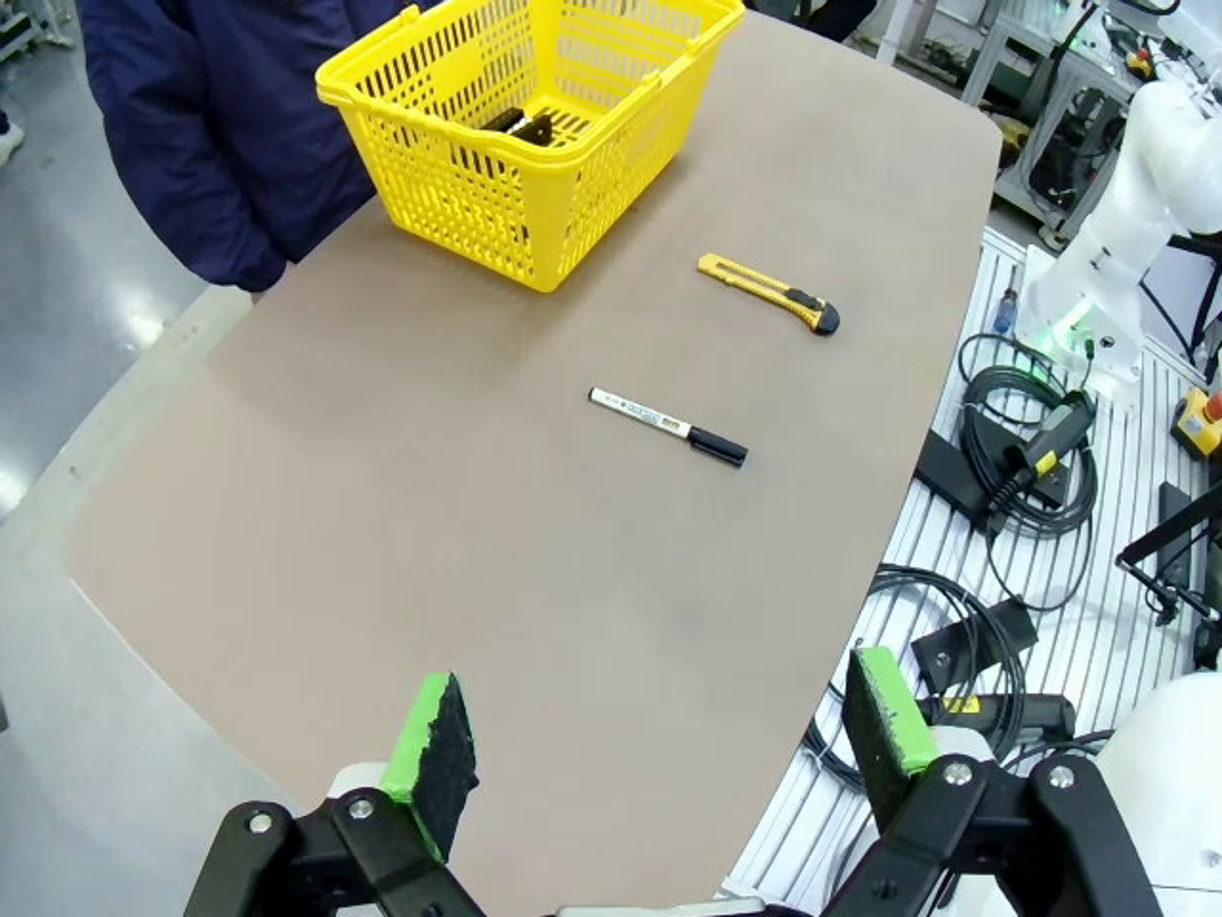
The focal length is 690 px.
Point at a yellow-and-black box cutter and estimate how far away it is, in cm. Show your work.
Pixel: (768, 291)
Edge pixels: (702, 258), (836, 326)
Size in the image = √((836 - 702)² + (326 - 258)²) = 150 px
Actual size ≈ 14.3 cm
Distance from the camera = focal length × actual size / size in the image = 690 × 14.3 / 150 = 65.8 cm
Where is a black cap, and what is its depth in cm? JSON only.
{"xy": [718, 447], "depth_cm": 54.6}
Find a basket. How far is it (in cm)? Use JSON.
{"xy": [478, 201], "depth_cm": 51.8}
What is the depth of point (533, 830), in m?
0.412
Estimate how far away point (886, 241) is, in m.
0.691
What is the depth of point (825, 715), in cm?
59.4
